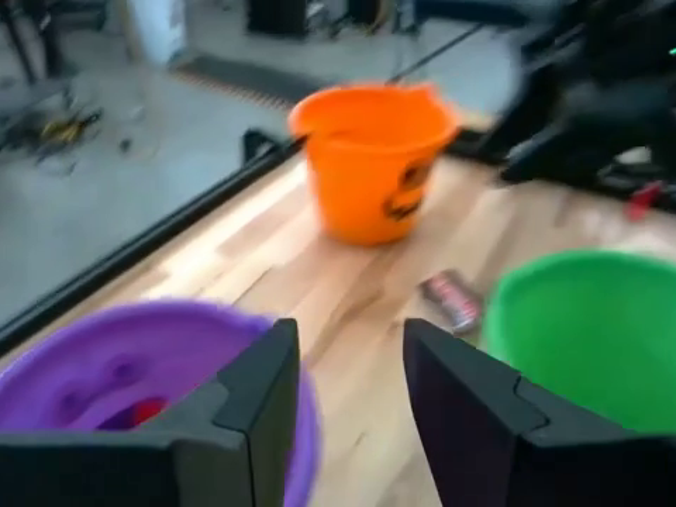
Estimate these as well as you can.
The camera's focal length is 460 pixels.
(1) Approach-axis distance from fingertips to the green basket at pixel (631, 338), please. Reply in plain English.
Solution: Something like 16.8 centimeters.
(2) The purple basket at pixel (97, 372) sideways from the fingers: how far? Reply in plain English.
Solution: I'd say 13.6 centimeters left.
(3) how to center the jaws on the green basket at pixel (631, 338)? left or right, up or down, how much
Reply in plain English.
Solution: 20.2 centimeters right and 9.8 centimeters down.
(4) From the end effector's own viewpoint, up or down to point at the purple basket at pixel (97, 372)? Reply in plain English.
Solution: Head down to aim at the purple basket at pixel (97, 372).
(5) What forward advance puts the fingertips level with the purple basket at pixel (97, 372)? Reply in plain English.
Solution: About 13.0 centimeters along the axis.
